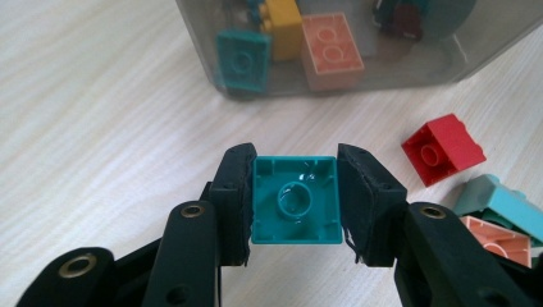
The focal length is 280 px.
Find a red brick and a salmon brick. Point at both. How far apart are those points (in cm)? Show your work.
Red brick: pixel (443, 149), depth ≈ 15.2 cm
Salmon brick: pixel (497, 238), depth ≈ 14.6 cm
Difference across the image ≈ 5.4 cm
Depth difference = 15.2 - 14.6 = 0.6 cm
Straight-line distance = √(difference across the image² + depth difference²) = √(5.4² + 0.6²) = 5.4 cm
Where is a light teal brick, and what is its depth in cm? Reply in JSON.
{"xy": [506, 204], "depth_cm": 14.1}
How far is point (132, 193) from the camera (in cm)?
16.7
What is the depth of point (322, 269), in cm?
15.5
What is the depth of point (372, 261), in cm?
7.9
